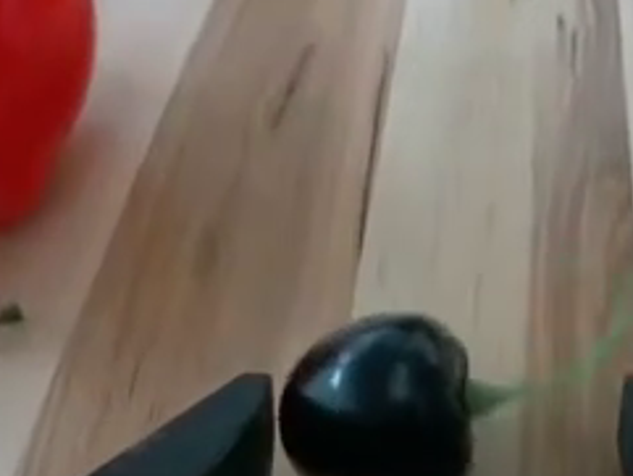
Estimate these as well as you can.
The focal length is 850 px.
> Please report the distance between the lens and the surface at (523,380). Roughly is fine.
Looks like 12 centimeters.
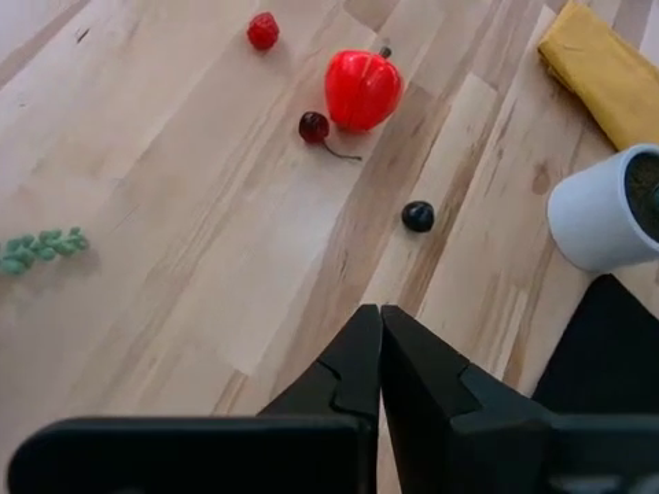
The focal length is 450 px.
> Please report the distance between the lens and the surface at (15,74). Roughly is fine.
Looks like 28 centimeters.
